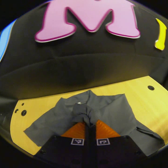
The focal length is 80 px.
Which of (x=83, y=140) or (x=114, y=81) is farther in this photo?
(x=114, y=81)

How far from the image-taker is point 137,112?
236 mm

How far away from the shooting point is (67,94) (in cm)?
39.3

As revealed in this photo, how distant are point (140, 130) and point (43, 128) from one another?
0.37m

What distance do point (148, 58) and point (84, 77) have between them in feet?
1.12

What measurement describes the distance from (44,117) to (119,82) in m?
0.46

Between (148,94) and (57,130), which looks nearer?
(57,130)

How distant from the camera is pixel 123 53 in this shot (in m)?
0.23

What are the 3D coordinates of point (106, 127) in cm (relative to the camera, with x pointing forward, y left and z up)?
(9.6, -3.5, -7.9)

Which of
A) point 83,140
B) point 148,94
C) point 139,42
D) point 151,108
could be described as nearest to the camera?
point 83,140

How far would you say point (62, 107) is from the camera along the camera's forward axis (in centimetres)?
31.5

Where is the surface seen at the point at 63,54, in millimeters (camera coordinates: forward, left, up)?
(205, 65, 100)

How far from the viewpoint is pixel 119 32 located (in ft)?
0.52

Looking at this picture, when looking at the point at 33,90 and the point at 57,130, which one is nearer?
the point at 57,130

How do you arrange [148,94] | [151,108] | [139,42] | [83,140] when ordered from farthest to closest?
1. [148,94]
2. [151,108]
3. [139,42]
4. [83,140]

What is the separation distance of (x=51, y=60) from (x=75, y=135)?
23.1cm

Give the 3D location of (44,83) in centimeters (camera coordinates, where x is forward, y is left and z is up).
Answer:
(29.4, 17.2, 0.4)

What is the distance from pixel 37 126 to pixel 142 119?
44.1 centimetres

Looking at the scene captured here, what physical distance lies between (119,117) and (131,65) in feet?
0.86

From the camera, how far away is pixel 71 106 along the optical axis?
318mm

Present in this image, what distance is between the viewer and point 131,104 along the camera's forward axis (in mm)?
277

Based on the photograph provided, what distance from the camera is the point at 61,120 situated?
10.31 inches

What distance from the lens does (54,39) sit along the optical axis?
0.522 ft
